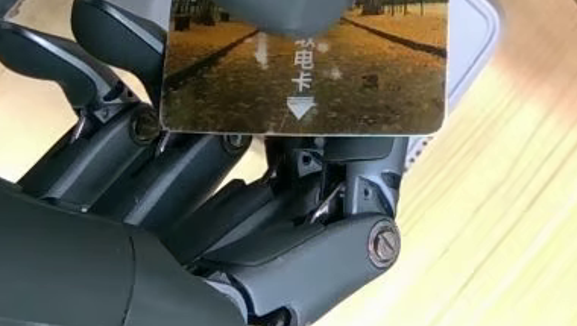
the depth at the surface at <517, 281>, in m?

0.298 m

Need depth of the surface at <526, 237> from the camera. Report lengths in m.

0.292 m

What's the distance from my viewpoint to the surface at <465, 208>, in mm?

280 mm

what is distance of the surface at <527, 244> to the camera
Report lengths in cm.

29.3 cm

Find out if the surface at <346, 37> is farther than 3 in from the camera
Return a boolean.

true

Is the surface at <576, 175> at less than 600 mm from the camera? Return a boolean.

true

